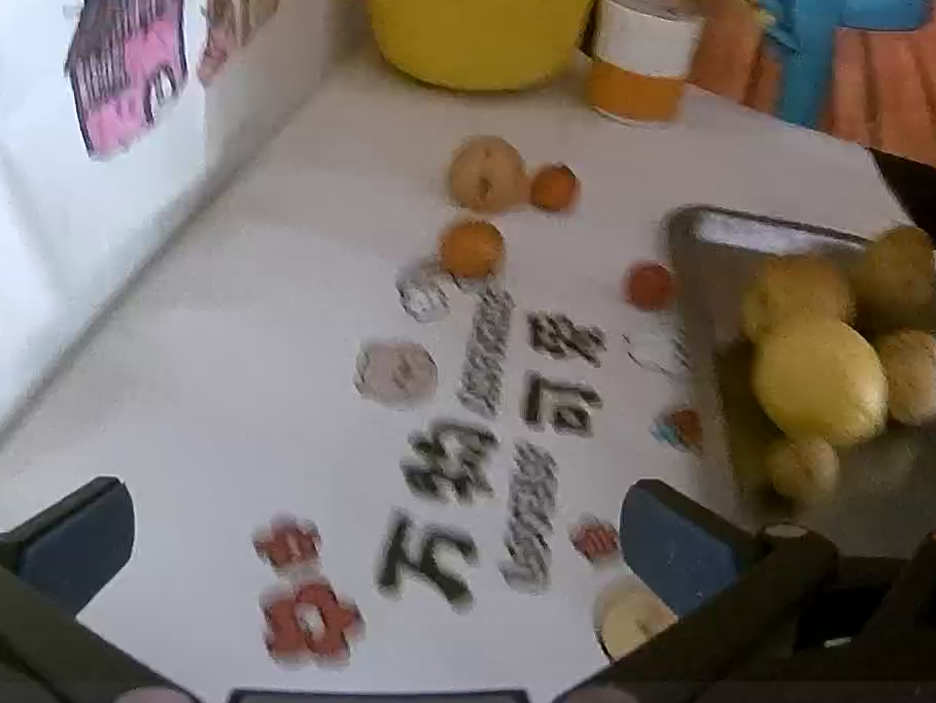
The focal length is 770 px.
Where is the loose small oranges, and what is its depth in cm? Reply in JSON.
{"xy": [472, 247], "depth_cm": 36.8}
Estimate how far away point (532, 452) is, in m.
0.29
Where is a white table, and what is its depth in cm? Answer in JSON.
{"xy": [207, 368], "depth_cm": 31.0}
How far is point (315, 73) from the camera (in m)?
0.56
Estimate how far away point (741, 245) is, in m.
0.43
